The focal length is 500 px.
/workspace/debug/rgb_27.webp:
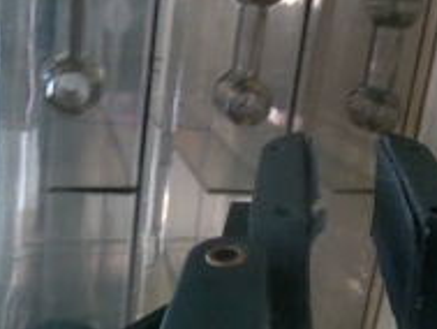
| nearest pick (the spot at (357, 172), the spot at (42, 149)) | the spot at (42, 149) |
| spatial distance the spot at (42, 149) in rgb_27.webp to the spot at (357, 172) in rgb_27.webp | 2.7 inches |
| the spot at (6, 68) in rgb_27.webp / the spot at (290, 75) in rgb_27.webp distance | 2.1 inches |
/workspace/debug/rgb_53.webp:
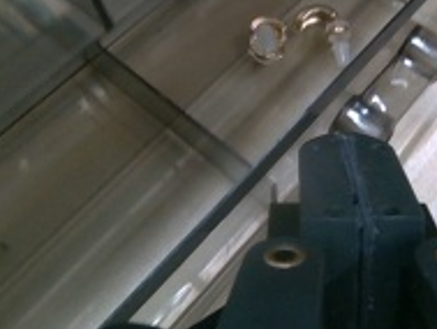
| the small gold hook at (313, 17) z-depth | 5.6 inches |
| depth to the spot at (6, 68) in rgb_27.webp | 3.5 inches |
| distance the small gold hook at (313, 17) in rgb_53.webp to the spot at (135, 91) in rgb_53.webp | 2.1 inches |
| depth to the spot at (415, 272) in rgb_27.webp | 2.7 inches |
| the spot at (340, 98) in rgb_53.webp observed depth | 4.7 inches |
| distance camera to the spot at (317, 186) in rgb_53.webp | 3.3 inches |
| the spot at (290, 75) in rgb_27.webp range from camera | 4.1 inches |
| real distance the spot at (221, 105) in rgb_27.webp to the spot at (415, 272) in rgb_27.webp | 1.9 inches |
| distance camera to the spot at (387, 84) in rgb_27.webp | 4.5 inches |
